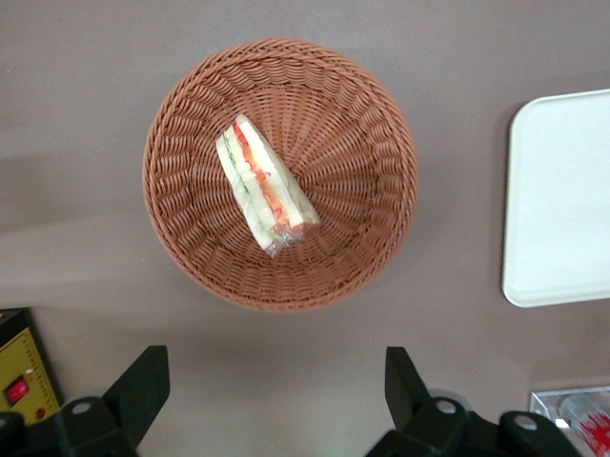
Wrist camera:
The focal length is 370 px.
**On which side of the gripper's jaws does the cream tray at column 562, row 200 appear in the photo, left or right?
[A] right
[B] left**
A

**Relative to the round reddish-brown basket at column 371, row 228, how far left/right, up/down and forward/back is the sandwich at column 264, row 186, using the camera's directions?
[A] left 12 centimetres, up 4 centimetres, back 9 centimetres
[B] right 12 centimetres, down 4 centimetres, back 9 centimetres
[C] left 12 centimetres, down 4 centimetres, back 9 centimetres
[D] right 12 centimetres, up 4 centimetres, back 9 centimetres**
A

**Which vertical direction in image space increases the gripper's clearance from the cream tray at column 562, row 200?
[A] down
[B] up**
A

